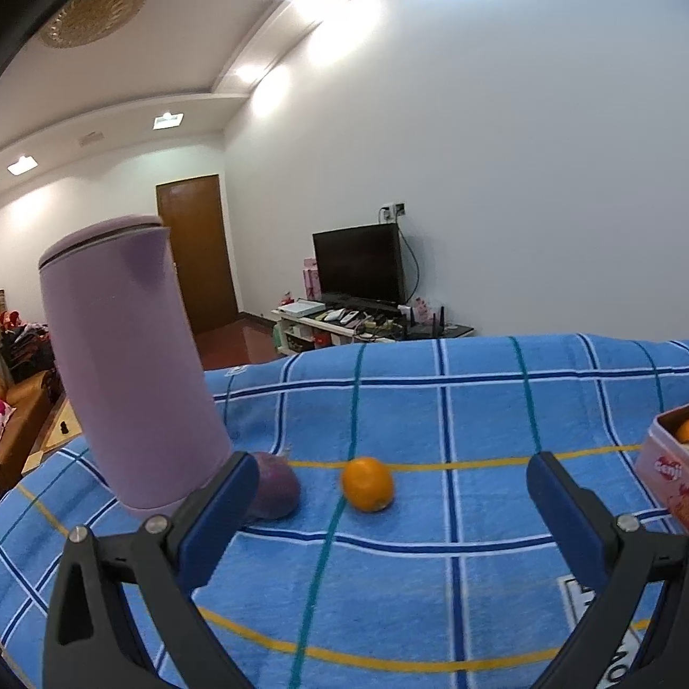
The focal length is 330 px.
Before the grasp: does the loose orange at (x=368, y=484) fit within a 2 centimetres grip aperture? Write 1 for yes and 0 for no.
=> 0
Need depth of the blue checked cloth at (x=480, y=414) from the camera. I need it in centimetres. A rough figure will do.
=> 27 centimetres
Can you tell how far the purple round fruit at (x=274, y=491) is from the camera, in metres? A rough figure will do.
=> 0.19 metres
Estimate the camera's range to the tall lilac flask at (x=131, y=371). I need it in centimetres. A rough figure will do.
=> 17 centimetres
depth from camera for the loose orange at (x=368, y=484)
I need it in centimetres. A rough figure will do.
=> 21 centimetres
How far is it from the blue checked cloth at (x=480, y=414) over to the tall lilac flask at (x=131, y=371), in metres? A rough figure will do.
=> 0.28 metres
